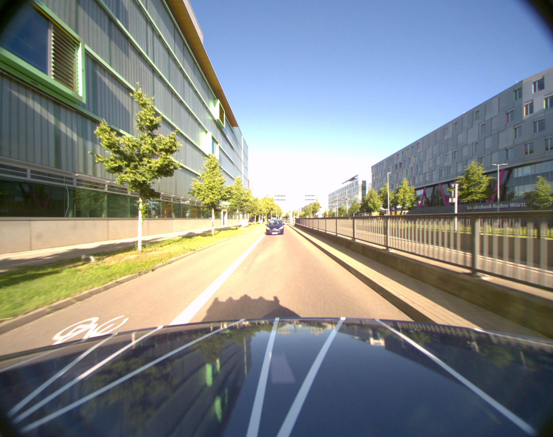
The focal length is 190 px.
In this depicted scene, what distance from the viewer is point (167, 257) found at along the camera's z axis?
8.27 m

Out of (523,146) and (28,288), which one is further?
(523,146)

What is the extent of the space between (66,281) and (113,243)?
25.7 feet

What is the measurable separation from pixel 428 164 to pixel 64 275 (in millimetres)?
78996

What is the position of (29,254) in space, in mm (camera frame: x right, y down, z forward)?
(-10587, 1459, 8293)

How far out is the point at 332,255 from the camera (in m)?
7.77

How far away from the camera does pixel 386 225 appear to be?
5483 mm

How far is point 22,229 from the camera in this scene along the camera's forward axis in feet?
26.9

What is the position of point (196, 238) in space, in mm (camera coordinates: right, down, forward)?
(-6435, 1418, 15383)

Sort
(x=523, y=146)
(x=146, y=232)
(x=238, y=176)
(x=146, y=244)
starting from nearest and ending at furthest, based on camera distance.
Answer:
(x=146, y=244) < (x=146, y=232) < (x=238, y=176) < (x=523, y=146)

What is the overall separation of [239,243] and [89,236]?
8.46m

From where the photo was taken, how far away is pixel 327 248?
9.42 metres

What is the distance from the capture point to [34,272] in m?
5.76

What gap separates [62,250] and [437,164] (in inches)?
3052

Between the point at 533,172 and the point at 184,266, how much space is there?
6046 centimetres

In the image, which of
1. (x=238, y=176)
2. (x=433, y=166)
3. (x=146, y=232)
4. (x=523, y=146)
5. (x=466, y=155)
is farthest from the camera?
(x=433, y=166)

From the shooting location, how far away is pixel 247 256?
8.67m

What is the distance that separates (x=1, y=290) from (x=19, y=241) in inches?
233

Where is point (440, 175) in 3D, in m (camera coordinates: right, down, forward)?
(47.48, -13.08, 56.47)

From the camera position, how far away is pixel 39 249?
8.80 metres

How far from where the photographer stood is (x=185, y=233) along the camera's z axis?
2000cm

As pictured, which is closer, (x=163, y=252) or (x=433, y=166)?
(x=163, y=252)

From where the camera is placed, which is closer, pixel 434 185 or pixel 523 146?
pixel 523 146
